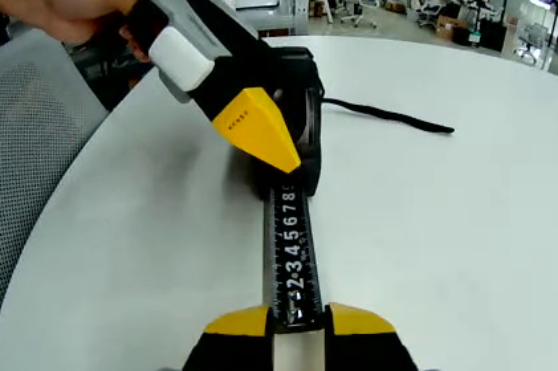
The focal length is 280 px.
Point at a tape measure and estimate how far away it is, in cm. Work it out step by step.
Position in the image: (290, 256)
Edges: (265, 261), (314, 254)
Size in the image = √((314 − 265)² + (261 − 254)²) = 49 px
True size ≈ 2.5 cm
Distance = focal length × true size / size in the image = 280 × 2.5 / 49 = 14.3 cm
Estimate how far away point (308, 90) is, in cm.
15.5
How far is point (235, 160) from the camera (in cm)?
21.4
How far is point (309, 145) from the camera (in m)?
0.162
